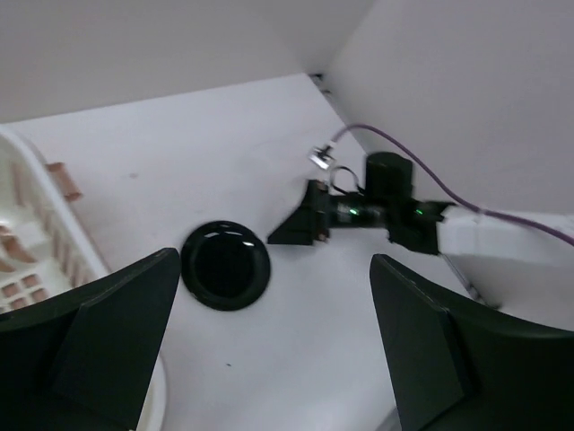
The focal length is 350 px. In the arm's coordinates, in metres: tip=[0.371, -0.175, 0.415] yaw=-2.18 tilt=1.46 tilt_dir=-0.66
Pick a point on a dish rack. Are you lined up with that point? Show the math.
Dish rack: at (48, 256)
Going straight down, the gripper lands at: (156, 379)
Error right in the picture ≈ -0.162 m
Error up in the picture ≈ 0.127 m
Picture right, in the arm's axes = (cos(yaw), sin(yaw)) = (cos(-2.18), sin(-2.18)) = (-0.572, -0.820)
Picture up, in the arm's axes = (-sin(yaw), cos(yaw)) = (0.820, -0.572)
Move = error right · picture right + error up · picture up = -0.162 · (-0.572, -0.820) + 0.127 · (0.820, -0.572) = (0.197, 0.060) m
New position = tip + move = (0.371, -0.175) + (0.197, 0.060) = (0.568, -0.115) m
Distance to move = √(0.197² + 0.060²) = 0.206 m
Lined up (within 0.02 m)? 0.206 ≥ 0.02, so no
